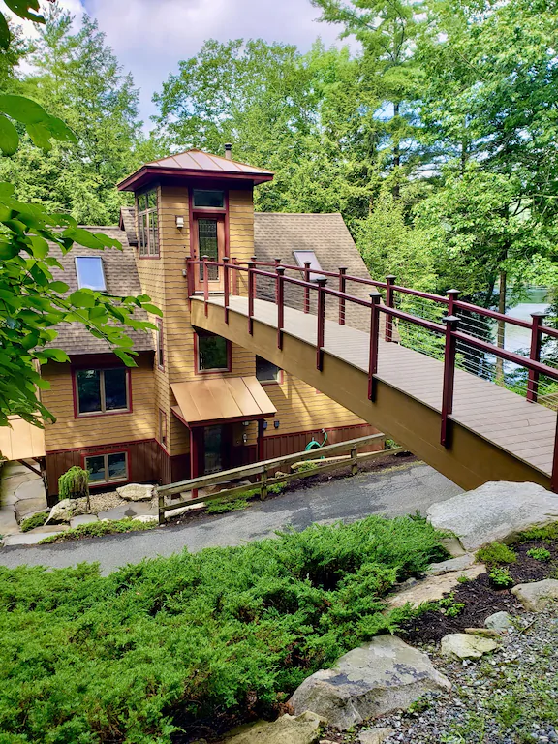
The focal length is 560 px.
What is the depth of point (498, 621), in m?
4.00
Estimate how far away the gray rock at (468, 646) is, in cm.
377.5
